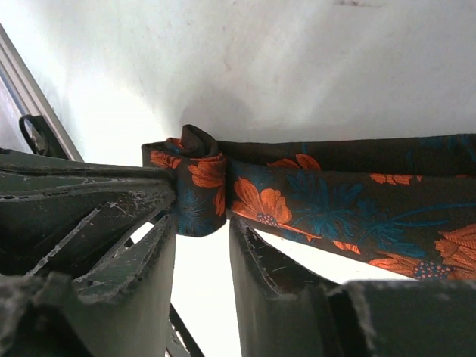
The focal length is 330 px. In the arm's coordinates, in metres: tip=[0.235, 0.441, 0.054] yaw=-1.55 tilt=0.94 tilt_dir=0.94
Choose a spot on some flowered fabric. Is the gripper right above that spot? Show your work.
Flowered fabric: pixel (401, 203)
Going straight down, the gripper lands at: (246, 200)
Gap right in the picture ≈ 0.069 m
Gap up in the picture ≈ 0.022 m
Picture right, in the arm's axes = (cos(yaw), sin(yaw)) = (cos(-1.55), sin(-1.55)) = (0.021, -1.000)
Picture up, in the arm's axes = (-sin(yaw), cos(yaw)) = (1.000, 0.021)
Move = gap right × picture right + gap up × picture up = 0.069 × (0.021, -1.000) + 0.022 × (1.000, 0.021) = (0.023, -0.069) m
New position = tip + move = (0.235, 0.441) + (0.023, -0.069) = (0.258, 0.372) m
Distance to move = √(0.023² + (-0.069)²) = 0.073 m
Lined up (within 0.02 m)? 0.073 ≥ 0.02, so no
